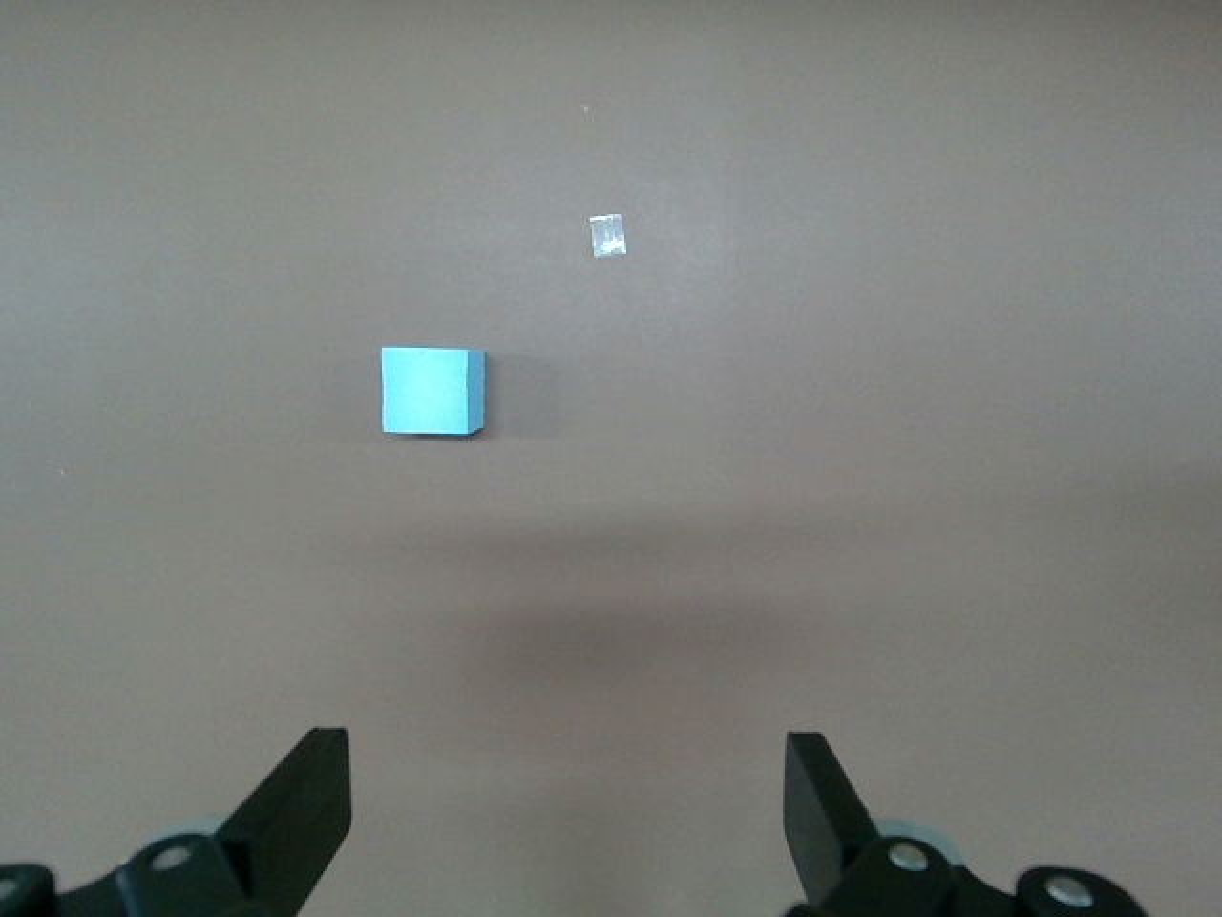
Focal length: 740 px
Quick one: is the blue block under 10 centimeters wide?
Yes.
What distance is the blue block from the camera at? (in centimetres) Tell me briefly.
Depth: 53.1 centimeters.
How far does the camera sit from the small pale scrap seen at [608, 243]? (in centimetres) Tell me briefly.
It's roughly 55.9 centimeters from the lens.
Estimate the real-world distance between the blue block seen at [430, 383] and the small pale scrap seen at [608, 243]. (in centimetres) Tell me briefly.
Just about 16.9 centimeters.
